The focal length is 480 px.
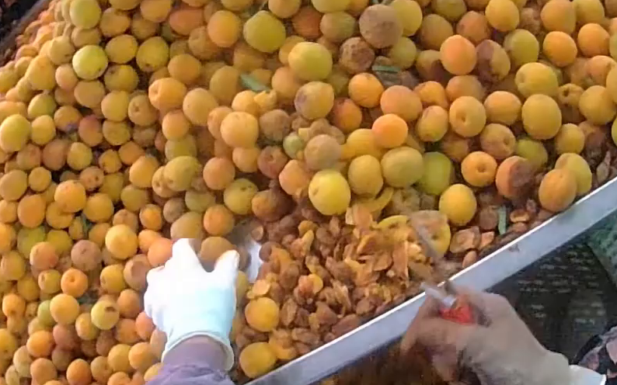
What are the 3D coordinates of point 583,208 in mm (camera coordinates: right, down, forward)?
(253, 5, 387)

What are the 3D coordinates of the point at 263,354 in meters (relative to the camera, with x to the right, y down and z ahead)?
(-0.044, 0.160, 0.451)

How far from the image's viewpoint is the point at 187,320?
41.3cm

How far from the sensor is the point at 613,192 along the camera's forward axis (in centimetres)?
38.0

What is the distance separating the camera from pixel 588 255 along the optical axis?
768mm

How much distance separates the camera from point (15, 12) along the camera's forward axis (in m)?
0.99

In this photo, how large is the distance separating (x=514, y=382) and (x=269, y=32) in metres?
0.42

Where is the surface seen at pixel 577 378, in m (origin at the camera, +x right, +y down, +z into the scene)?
(0.193, 0.120, 0.278)

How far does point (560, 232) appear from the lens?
1.261 ft

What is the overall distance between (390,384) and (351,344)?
0.954 ft

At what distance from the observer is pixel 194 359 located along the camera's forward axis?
0.36 meters

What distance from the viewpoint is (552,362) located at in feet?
0.94

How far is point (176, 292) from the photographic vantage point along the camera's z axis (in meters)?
0.43

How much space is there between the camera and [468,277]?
15.52 inches
